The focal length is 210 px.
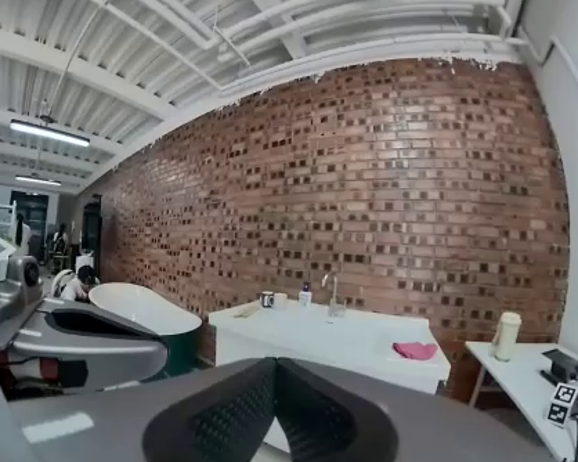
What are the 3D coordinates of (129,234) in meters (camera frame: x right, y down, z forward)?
(-2.117, 0.005, 2.356)

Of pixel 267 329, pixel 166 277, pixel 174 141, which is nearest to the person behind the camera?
pixel 267 329

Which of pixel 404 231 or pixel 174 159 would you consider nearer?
pixel 404 231

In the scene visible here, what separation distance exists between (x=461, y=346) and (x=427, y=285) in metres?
0.39

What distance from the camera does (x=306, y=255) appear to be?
1283 millimetres

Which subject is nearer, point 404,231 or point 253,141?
point 404,231

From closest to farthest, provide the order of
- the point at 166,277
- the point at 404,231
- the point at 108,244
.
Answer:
the point at 404,231
the point at 166,277
the point at 108,244

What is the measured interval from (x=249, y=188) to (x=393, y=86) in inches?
48.05

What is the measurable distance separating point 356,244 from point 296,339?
2.131 feet

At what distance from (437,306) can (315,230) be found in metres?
0.81

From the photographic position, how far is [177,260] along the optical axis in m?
1.82

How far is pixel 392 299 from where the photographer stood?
1037 mm

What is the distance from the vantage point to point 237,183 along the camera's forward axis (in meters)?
1.59

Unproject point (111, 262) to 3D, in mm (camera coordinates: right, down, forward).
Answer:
(-2750, 425, 2596)

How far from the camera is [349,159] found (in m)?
1.24

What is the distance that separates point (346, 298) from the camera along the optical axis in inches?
45.08

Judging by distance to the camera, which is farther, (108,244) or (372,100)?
(108,244)

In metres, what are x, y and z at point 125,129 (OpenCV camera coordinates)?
(-2.606, -1.712, 2.697)

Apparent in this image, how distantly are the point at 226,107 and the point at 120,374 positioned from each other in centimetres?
217.2

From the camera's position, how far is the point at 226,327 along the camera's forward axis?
88.3 cm

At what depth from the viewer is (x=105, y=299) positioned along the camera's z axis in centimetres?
156.1

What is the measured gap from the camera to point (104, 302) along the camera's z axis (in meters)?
1.52

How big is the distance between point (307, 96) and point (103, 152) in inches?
171.98
